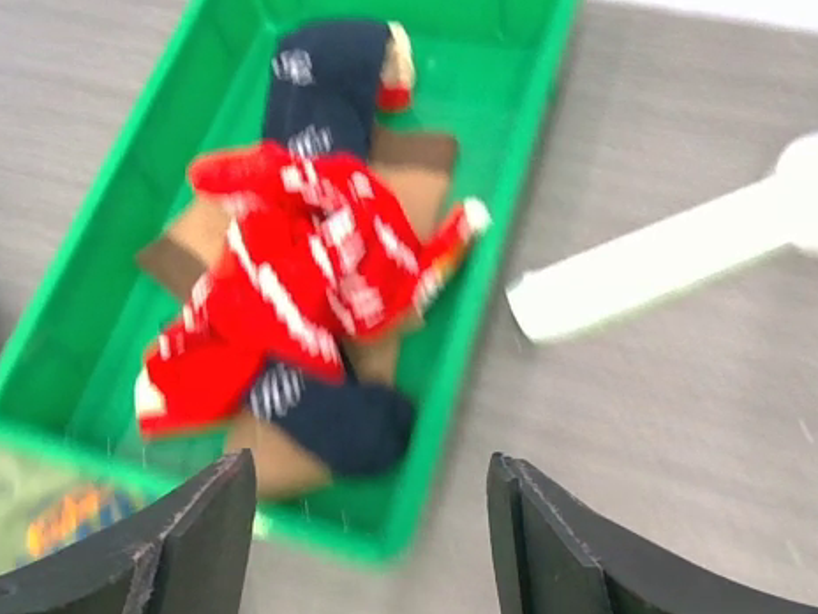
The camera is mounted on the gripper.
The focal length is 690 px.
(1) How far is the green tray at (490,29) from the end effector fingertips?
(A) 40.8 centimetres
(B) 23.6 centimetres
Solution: A
